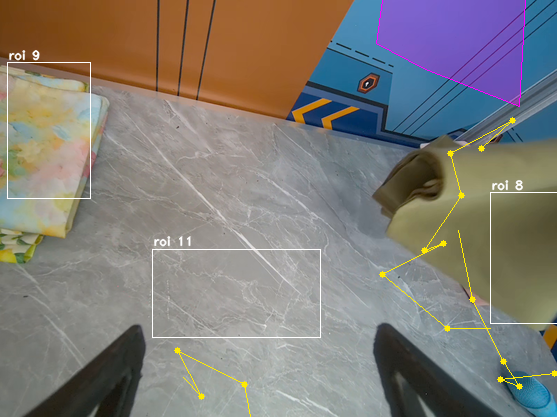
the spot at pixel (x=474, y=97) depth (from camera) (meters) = 0.62
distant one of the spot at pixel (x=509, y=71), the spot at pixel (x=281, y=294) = spot at pixel (x=509, y=71)
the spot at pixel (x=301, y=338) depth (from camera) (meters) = 0.32
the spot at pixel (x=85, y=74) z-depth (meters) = 0.36
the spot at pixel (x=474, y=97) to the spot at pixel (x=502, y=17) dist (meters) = 0.20
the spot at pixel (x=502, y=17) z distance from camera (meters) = 0.45
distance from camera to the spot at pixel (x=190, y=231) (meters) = 0.31
